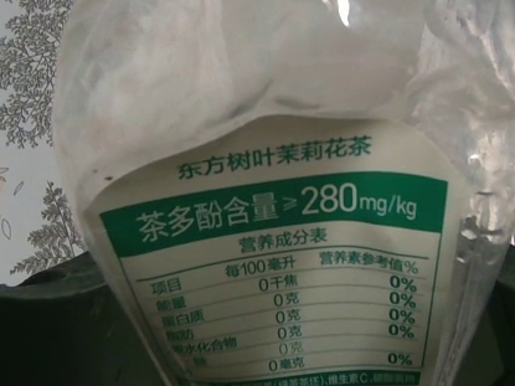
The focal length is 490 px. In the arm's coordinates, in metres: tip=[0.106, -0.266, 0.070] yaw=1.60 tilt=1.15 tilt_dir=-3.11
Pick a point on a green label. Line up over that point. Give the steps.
Green label: at (365, 202)
Going straight down, the gripper lands at: (314, 210)
Gap right in the picture ≈ 0.010 m
Gap up in the picture ≈ -0.014 m
Picture right, in the arm's axes = (cos(yaw), sin(yaw)) = (cos(1.60), sin(1.60)) = (-0.029, 1.000)
Picture up, in the arm's axes = (-sin(yaw), cos(yaw)) = (-1.000, -0.029)
Move = gap right · picture right + gap up · picture up = 0.010 · (-0.029, 1.000) + (-0.014) · (-1.000, -0.029) = (0.014, 0.010) m
New position = tip + move = (0.106, -0.266) + (0.014, 0.010) = (0.120, -0.256) m
Distance to move = √(0.014² + 0.010²) = 0.017 m
Lined up to begin with (within 0.02 m)? 0.017 < 0.02, so yes
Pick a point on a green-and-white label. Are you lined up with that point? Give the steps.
Green-and-white label: at (282, 252)
Going straight down, the gripper lands at: (314, 210)
Gap right in the picture ≈ -0.002 m
Gap up in the picture ≈ -0.021 m
Picture right, in the arm's axes = (cos(yaw), sin(yaw)) = (cos(1.60), sin(1.60)) = (-0.029, 1.000)
Picture up, in the arm's axes = (-sin(yaw), cos(yaw)) = (-1.000, -0.029)
Move = gap right · picture right + gap up · picture up = -0.002 · (-0.029, 1.000) + (-0.021) · (-1.000, -0.029) = (0.021, -0.001) m
New position = tip + move = (0.106, -0.266) + (0.021, -0.001) = (0.127, -0.267) m
Distance to move = √(0.021² + (-0.001)²) = 0.021 m
Lined up (within 0.02 m)? 0.021 ≥ 0.02, so no
